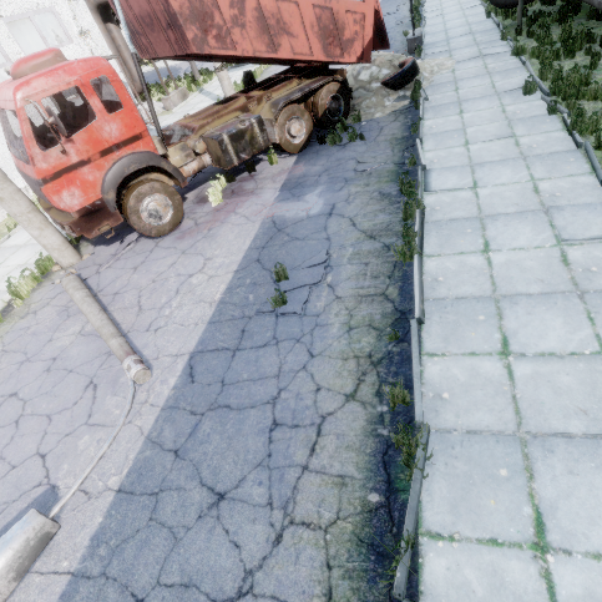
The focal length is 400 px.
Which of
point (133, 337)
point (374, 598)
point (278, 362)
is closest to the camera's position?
point (374, 598)

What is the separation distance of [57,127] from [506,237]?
7.86 meters

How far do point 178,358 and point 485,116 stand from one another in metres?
9.13

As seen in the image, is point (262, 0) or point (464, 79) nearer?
point (262, 0)

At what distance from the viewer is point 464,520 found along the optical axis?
3627mm

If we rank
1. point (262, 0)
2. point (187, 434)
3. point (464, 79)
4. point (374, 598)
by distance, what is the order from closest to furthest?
1. point (374, 598)
2. point (187, 434)
3. point (262, 0)
4. point (464, 79)

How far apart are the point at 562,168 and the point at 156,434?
806 centimetres

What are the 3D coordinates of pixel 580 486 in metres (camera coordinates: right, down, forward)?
(2.49, 1.64, 3.51)

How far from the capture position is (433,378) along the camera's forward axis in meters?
4.73

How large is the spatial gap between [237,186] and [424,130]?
513 cm

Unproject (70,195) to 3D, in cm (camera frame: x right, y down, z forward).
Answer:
(-445, -208, 791)

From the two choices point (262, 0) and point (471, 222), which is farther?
point (262, 0)

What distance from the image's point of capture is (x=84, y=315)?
801 cm

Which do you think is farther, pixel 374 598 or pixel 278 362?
pixel 278 362

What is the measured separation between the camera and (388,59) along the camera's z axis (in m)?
12.8

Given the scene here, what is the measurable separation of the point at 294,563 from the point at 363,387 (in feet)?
6.33

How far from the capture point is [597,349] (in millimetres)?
4343

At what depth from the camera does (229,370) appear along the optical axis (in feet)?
19.1

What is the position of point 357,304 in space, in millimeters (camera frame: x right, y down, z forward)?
(865, 40, 6006)

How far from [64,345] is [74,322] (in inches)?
25.0

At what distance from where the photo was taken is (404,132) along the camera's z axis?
10157 mm

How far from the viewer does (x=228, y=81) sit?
1684 centimetres

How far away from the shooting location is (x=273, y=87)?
34.5ft
